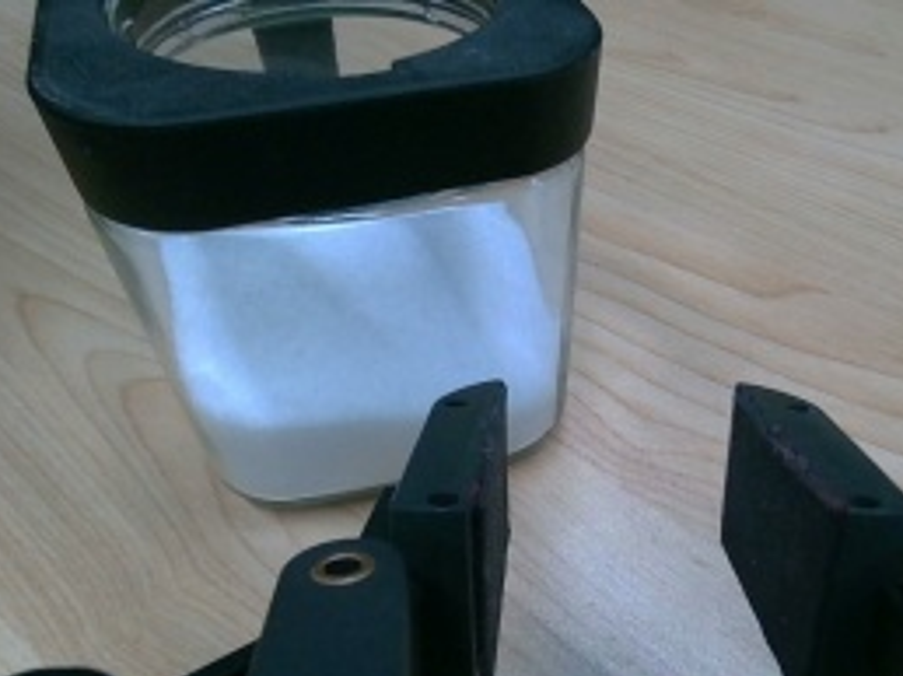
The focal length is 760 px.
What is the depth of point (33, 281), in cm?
18.9
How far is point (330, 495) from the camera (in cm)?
14.5
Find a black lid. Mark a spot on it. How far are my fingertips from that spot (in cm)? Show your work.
Where the fingertips would meet: at (615, 464), depth ~ 11.2 cm
Black lid: at (197, 148), depth ~ 8.6 cm
Forward = object depth - fingertip depth = 8.6 - 11.2 = -2.6 cm
Right of the fingertips ~ -4.9 cm
Down from the fingertips ~ -3.7 cm
Total distance = sqrt(forward**2 + right**2 + down**2) = sqrt((-2.6)**2 + (-4.9)**2 + (-3.7)**2) = 6.7 cm
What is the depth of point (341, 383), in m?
0.127
